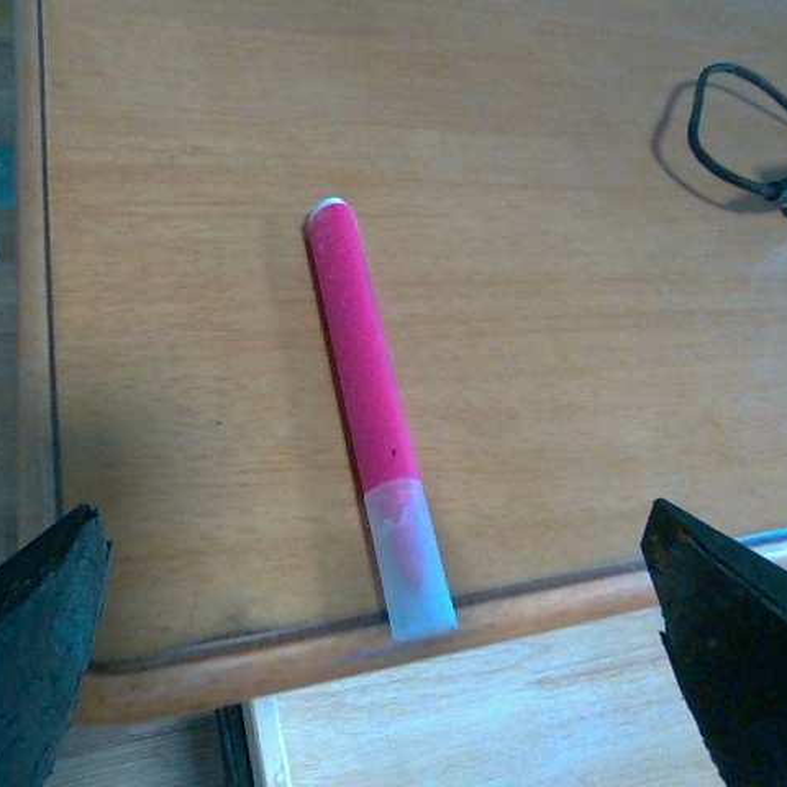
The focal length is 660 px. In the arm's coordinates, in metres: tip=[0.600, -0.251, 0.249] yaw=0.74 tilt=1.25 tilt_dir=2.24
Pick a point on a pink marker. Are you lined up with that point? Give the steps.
Pink marker: at (361, 377)
Going straight down, the gripper lands at: (284, 661)
Gap right in the picture ≈ 0.014 m
Gap up in the picture ≈ 0.067 m
Picture right, in the arm's axes = (cos(yaw), sin(yaw)) = (cos(0.74), sin(0.74)) = (0.738, 0.674)
Picture up, in the arm's axes = (-sin(yaw), cos(yaw)) = (-0.674, 0.738)
Move = gap right * picture right + gap up * picture up = 0.014 * (0.738, 0.674) + 0.067 * (-0.674, 0.738) = (-0.035, 0.059) m
Target = tip + move = (0.600, -0.251) + (-0.035, 0.059) = (0.565, -0.192) m
Distance to move = sqrt((-0.035)^2 + 0.059^2) = 0.069 m
Lined up (within 0.02 m)? 0.069 >= 0.02, so no
